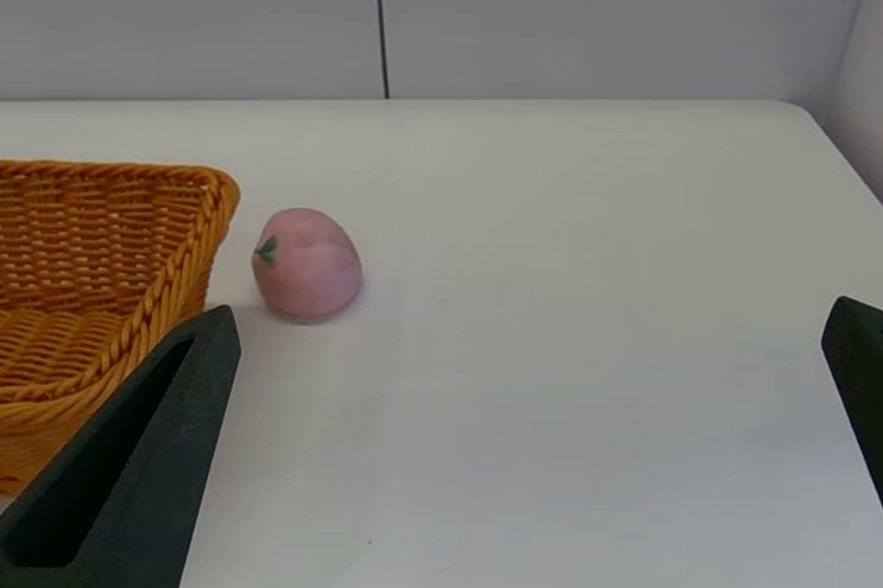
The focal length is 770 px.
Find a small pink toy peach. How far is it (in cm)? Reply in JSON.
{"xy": [308, 264], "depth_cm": 41.0}
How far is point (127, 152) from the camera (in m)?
0.610
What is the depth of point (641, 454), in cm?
34.5
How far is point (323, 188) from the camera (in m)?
0.553
